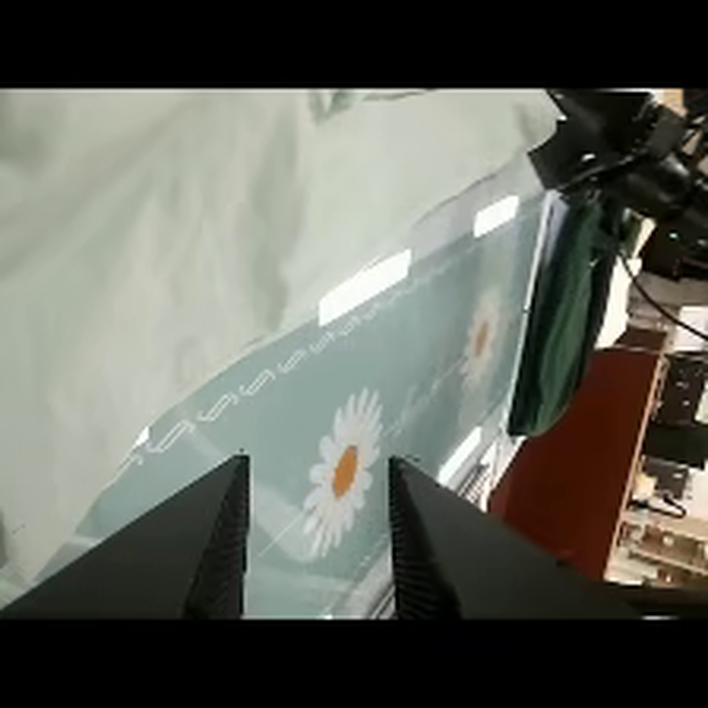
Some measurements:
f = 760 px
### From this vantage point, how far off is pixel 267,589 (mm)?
Approximately 463 mm.

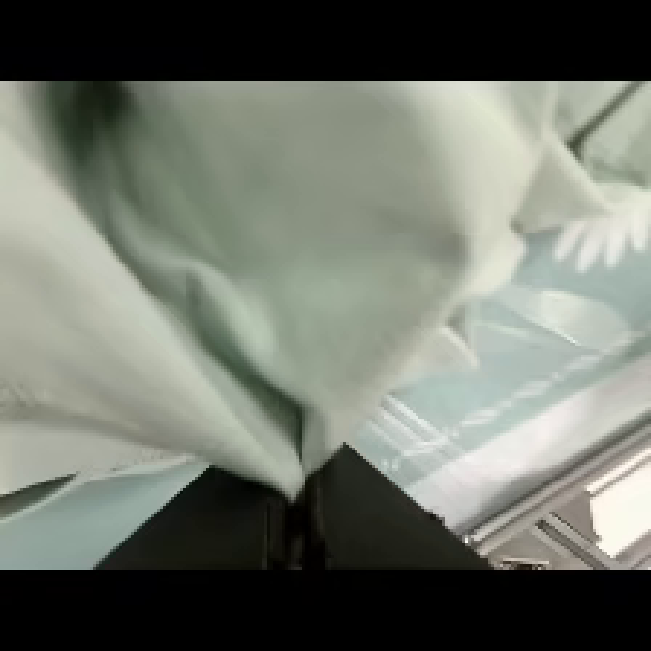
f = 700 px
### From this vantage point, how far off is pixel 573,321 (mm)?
Approximately 345 mm.

